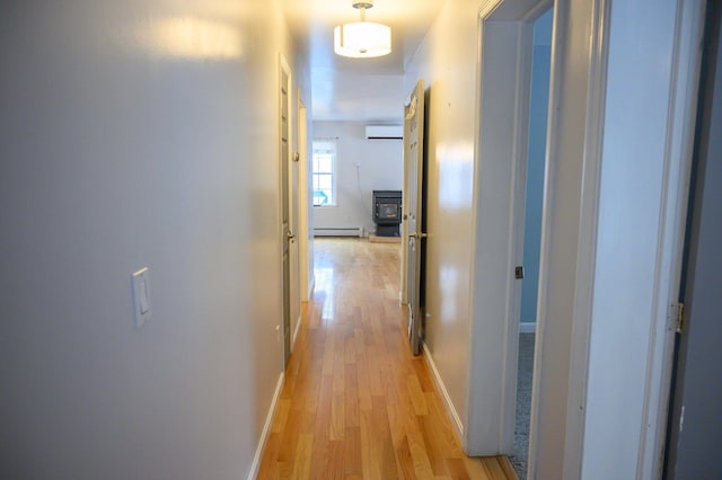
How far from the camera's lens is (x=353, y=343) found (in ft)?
12.8

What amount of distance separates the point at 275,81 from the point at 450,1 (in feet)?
3.64

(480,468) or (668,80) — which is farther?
(480,468)

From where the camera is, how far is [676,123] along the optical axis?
115 cm

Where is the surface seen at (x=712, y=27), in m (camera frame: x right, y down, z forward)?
(0.83, -0.50, 1.11)

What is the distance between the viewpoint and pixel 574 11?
1.25m

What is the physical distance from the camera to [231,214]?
175 cm

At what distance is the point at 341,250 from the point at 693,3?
8023mm

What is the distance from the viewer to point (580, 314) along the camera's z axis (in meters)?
1.23

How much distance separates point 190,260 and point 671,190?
1258 millimetres

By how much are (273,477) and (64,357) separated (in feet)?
5.64

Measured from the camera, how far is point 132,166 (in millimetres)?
905

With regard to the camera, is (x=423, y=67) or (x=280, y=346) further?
(x=423, y=67)

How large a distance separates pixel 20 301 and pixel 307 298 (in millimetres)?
4627

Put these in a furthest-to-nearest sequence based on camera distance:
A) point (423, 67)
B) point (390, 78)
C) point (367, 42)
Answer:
point (390, 78), point (423, 67), point (367, 42)

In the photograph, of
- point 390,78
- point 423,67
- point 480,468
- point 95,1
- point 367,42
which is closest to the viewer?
point 95,1

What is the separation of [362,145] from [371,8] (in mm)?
7591

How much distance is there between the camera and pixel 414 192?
3.67 m

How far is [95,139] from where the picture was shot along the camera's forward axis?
764mm

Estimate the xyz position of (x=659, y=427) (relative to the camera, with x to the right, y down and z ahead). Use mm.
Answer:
(797, 502, 1248)

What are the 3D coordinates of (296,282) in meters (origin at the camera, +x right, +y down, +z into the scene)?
(-0.56, 0.37, 4.04)

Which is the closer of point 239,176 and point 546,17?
point 239,176

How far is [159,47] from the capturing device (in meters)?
1.04
